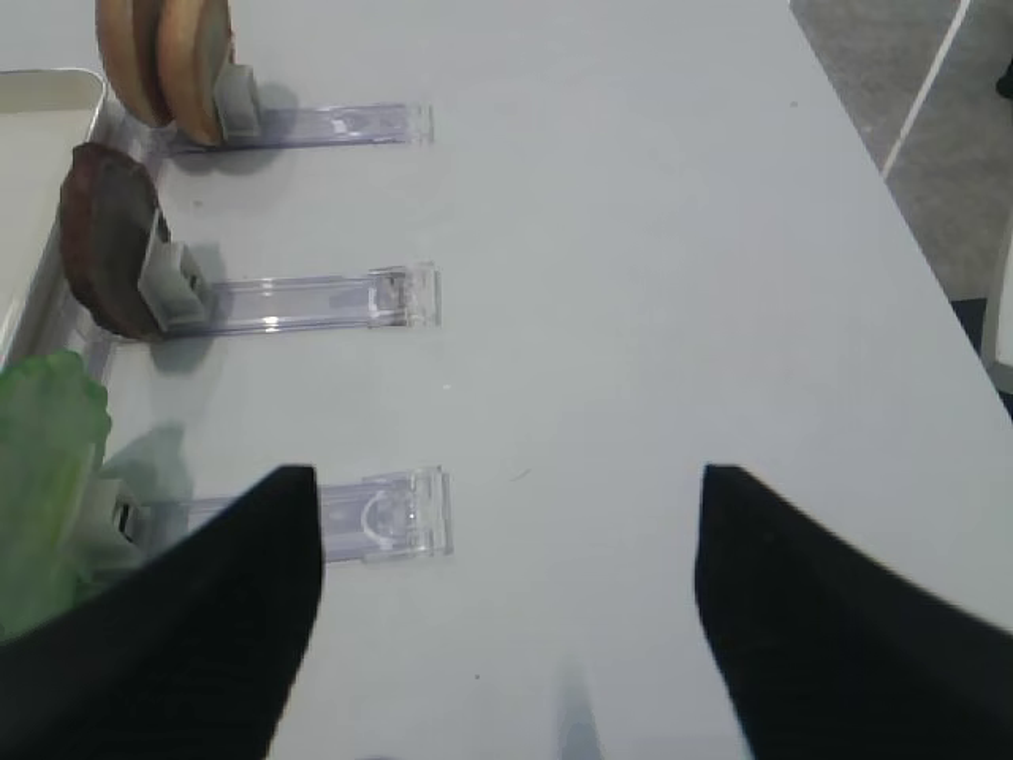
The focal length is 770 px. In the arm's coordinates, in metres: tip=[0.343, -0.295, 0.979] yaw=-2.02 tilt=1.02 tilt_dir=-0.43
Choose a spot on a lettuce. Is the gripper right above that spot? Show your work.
Lettuce: at (48, 477)
Going straight down, the gripper lands at: (514, 757)
Offset right in the image ≈ -0.169 m
Offset up in the image ≈ 0.082 m
Image right, in the arm's axes = (cos(yaw), sin(yaw)) = (cos(-2.02), sin(-2.02)) = (-0.434, -0.901)
Image up, in the arm's axes = (-sin(yaw), cos(yaw)) = (0.901, -0.434)
Move = offset right × image right + offset up × image up = -0.169 × (-0.434, -0.901) + 0.082 × (0.901, -0.434) = (0.147, 0.117) m
Goal = tip + move = (0.343, -0.295) + (0.147, 0.117) = (0.490, -0.178) m
Length of the move = √(0.147² + 0.117²) = 0.188 m
Lined up (within 0.02 m)? 0.188 ≥ 0.02, so no
